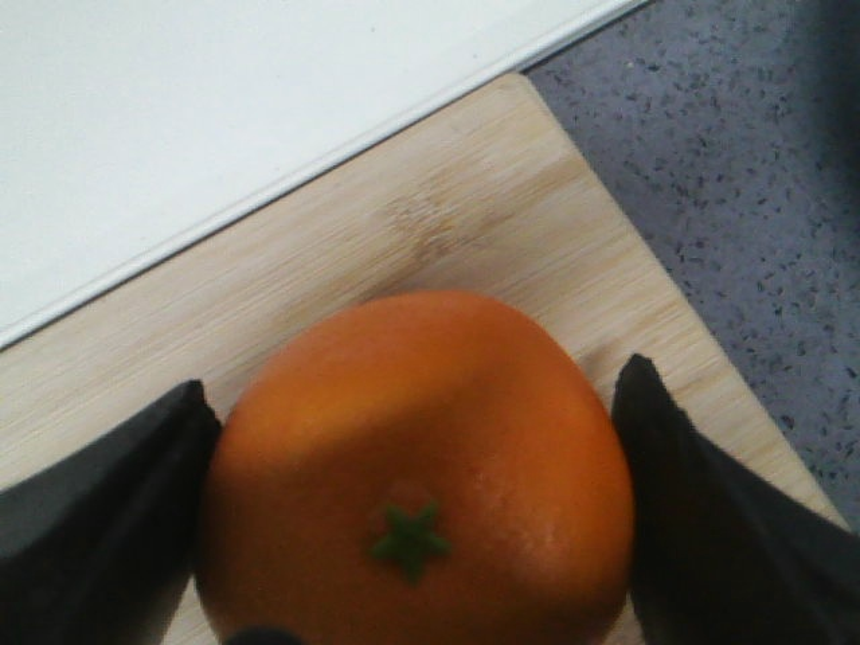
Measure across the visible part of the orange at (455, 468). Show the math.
True size ≈ 6.3 cm
Edge pixels: (211, 468), (626, 468)
Size in pixels = 626 - 211 = 415 px
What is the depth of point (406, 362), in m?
0.097
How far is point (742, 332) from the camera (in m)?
0.165
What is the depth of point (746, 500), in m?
0.078
